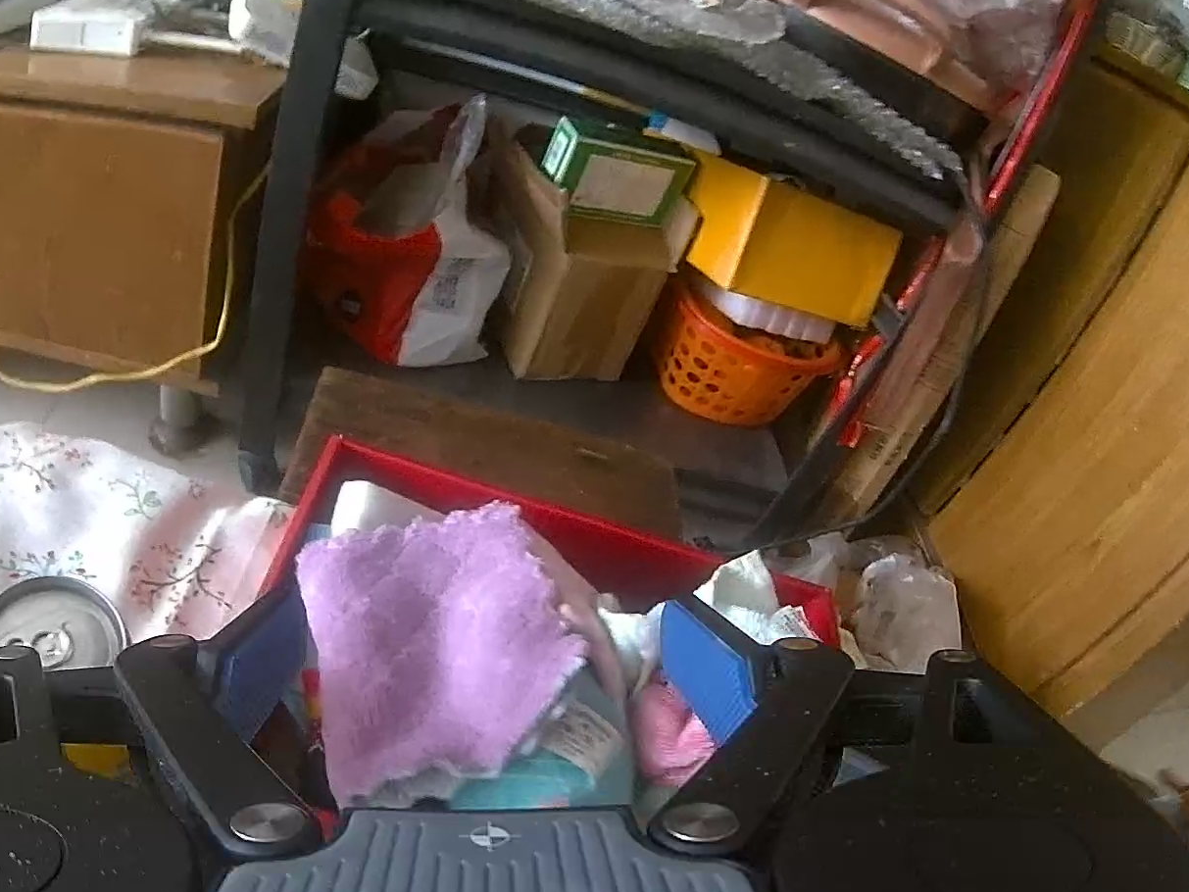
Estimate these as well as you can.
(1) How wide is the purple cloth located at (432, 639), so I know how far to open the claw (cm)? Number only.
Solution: 9.2
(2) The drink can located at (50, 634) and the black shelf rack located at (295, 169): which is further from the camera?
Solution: black shelf rack
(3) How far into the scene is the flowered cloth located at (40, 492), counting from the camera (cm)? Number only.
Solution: 33.9
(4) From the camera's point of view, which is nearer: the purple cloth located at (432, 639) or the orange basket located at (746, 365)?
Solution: purple cloth
